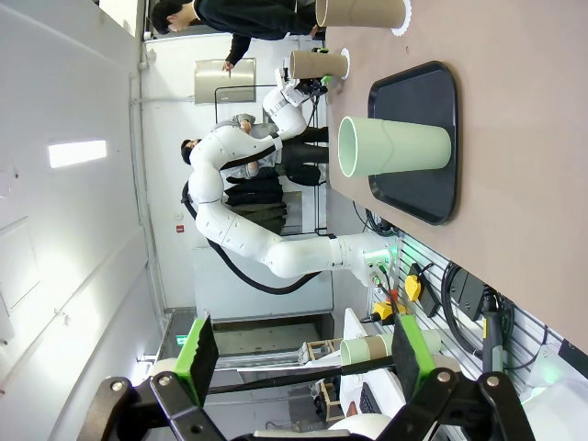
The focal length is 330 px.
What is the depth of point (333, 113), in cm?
106.5
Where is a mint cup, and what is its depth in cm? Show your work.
Location: (394, 148)
Opposite edges: (395, 121), (395, 173)
Apparent size = 173 - 121 = 52 px
Real size ~ 7.4 cm
Depth = focal length * real size / apparent size = 330 * 7.4 / 52 = 47.0 cm
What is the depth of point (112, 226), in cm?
347.1
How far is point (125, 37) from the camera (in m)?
3.594
